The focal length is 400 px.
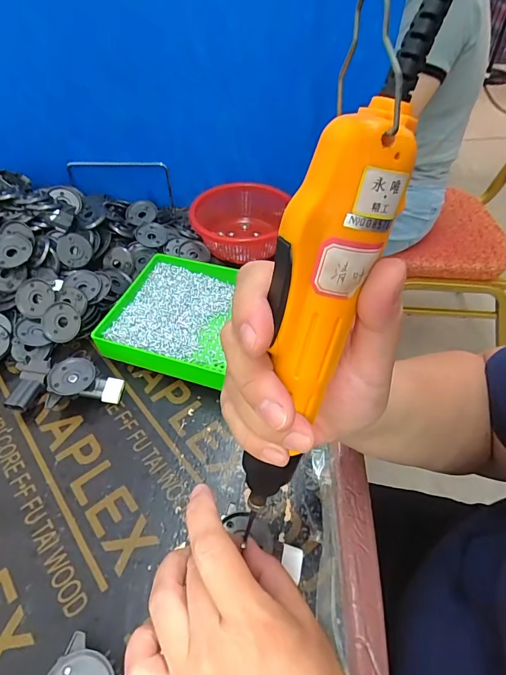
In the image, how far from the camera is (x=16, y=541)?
1.031ft

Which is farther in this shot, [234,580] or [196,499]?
[196,499]

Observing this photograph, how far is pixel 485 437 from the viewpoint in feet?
1.074

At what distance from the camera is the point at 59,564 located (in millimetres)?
305

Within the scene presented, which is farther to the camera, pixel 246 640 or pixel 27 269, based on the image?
pixel 27 269

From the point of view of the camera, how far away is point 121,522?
32.7 cm

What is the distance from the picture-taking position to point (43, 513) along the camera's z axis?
1.080 feet

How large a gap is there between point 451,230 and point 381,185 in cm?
104.0

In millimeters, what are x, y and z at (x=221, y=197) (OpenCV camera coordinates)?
(-46, -202, 575)

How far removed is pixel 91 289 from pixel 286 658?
1.266 ft

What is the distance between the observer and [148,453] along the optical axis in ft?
1.198

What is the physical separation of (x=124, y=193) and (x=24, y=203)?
0.626 ft

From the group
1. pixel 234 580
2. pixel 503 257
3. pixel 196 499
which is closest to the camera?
pixel 234 580

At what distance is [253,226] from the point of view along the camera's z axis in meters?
0.600

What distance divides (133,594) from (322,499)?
0.162m

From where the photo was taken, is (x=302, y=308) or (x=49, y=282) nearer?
(x=302, y=308)

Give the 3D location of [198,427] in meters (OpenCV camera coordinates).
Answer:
(-0.052, 0.086, 0.384)

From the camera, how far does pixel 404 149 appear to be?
0.474 ft

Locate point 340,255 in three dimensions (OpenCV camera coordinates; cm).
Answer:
(3.5, -3.3, 16.1)

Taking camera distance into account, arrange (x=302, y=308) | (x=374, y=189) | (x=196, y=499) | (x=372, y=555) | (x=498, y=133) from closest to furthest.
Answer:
(x=374, y=189) → (x=302, y=308) → (x=196, y=499) → (x=372, y=555) → (x=498, y=133)

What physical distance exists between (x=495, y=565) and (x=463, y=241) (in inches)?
37.03

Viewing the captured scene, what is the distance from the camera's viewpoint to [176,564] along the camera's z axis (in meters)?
0.234

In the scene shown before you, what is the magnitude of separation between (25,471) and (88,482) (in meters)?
0.060
